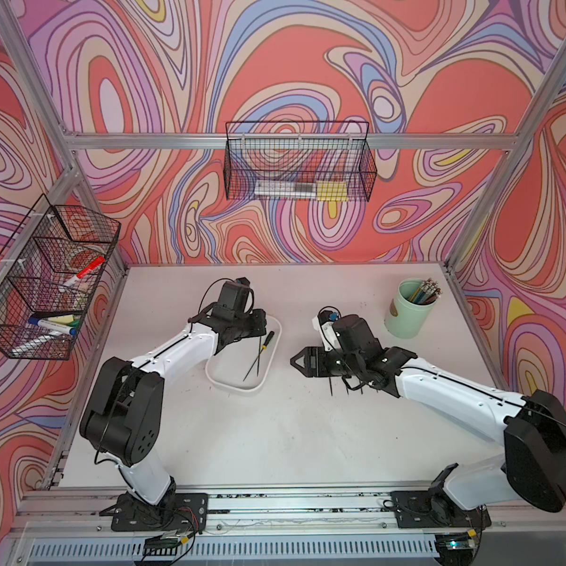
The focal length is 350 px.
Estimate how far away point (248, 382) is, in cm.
95.0
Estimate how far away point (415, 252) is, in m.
1.245
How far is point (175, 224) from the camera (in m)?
1.140
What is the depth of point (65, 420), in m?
0.936
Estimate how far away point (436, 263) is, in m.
1.259
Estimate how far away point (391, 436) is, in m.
0.850
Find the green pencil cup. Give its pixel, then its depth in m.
(405, 318), 0.989 m
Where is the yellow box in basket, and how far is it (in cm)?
(325, 187), 92.7 cm
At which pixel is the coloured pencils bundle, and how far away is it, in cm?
(427, 292), 91.7 cm
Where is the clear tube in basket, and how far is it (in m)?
(303, 190), 0.835 m
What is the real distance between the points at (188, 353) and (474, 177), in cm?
96.7
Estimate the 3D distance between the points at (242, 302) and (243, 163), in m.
0.467
